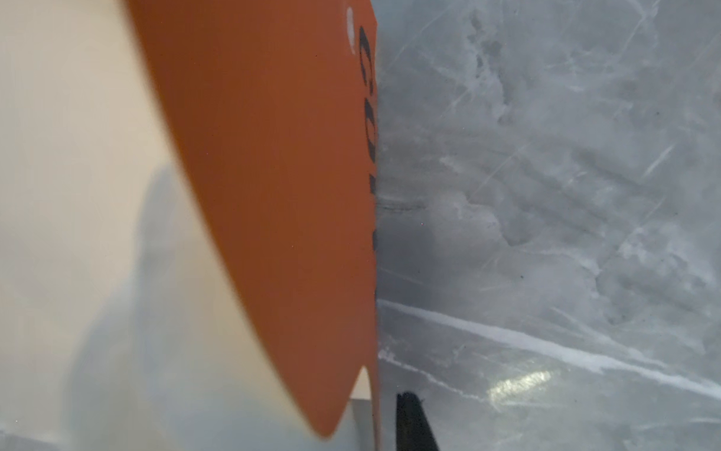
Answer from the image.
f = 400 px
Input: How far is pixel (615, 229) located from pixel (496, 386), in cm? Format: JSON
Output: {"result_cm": 6.5}
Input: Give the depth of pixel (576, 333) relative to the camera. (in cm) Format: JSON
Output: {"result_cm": 13.5}
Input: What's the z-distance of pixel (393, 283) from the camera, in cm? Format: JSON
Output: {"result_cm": 14.2}
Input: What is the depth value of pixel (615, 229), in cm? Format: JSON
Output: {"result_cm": 13.3}
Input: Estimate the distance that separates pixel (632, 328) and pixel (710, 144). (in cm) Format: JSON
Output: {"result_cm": 6.5}
